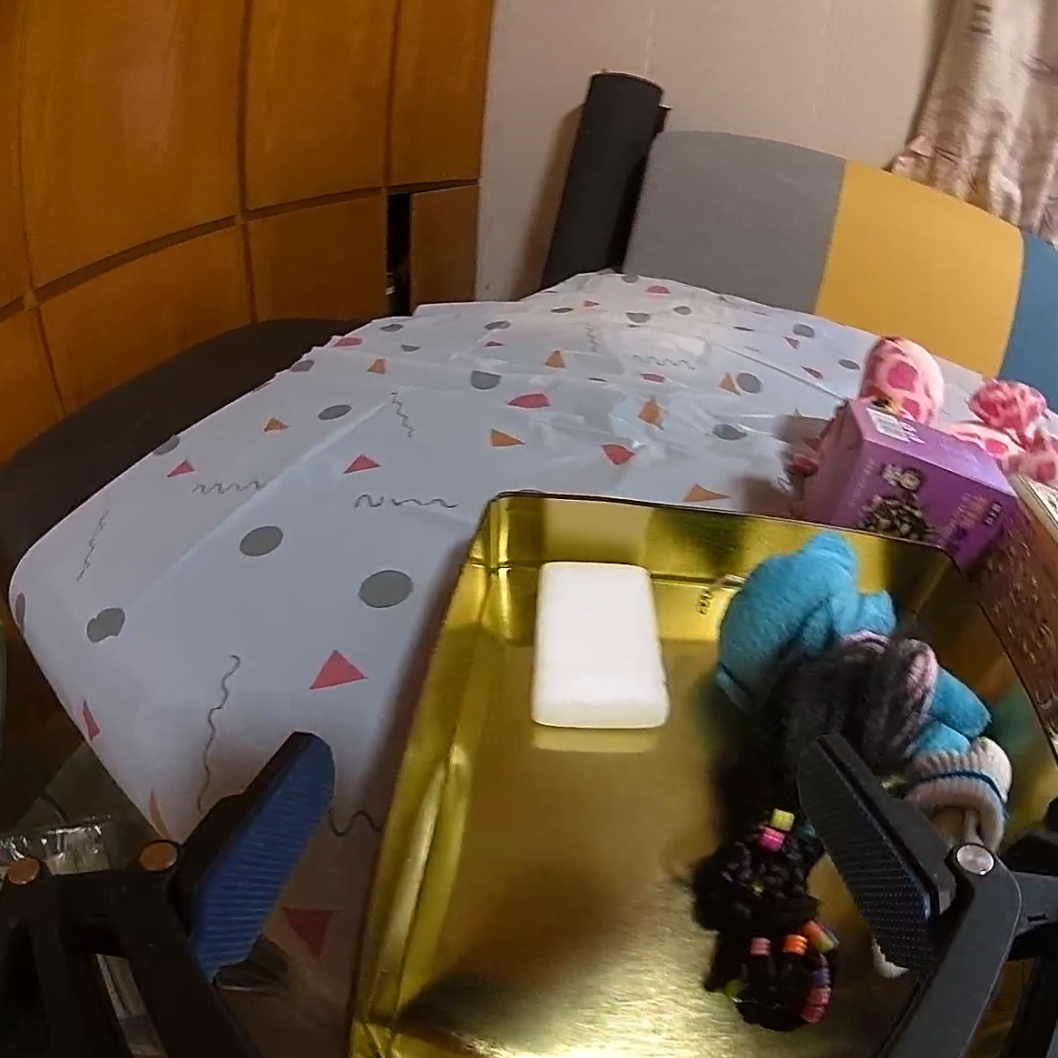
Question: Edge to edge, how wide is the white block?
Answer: 0.058m

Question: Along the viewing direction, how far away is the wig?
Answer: 0.163m

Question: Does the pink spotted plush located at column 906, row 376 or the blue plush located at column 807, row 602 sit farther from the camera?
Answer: the pink spotted plush

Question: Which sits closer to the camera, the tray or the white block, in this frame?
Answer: the tray

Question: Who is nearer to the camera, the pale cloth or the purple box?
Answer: the purple box

